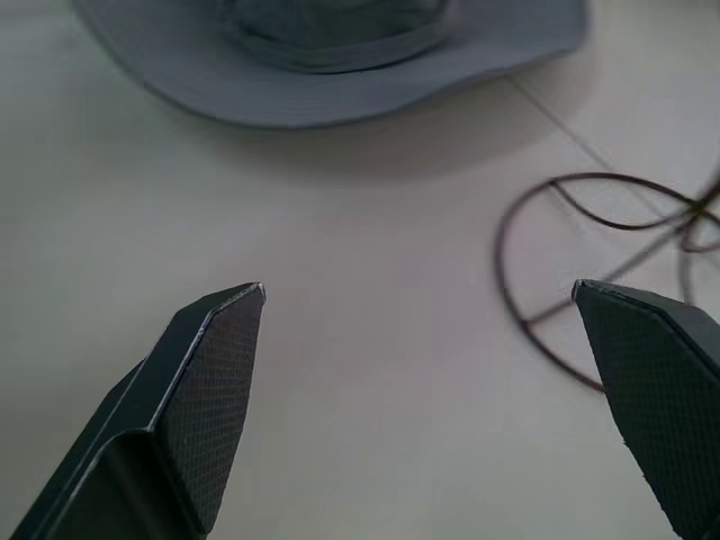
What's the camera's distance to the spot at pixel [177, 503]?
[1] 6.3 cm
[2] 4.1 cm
[1] 6.3 cm
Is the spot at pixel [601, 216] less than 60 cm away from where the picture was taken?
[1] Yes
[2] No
[1] Yes
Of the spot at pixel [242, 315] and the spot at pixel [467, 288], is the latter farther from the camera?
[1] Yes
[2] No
[1] Yes
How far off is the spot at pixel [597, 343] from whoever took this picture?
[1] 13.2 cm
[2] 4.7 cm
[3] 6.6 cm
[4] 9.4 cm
[4] 9.4 cm
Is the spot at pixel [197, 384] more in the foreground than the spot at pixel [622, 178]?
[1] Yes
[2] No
[1] Yes
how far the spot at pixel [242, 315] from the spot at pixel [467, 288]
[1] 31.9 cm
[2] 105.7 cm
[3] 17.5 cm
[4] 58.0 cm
[3] 17.5 cm
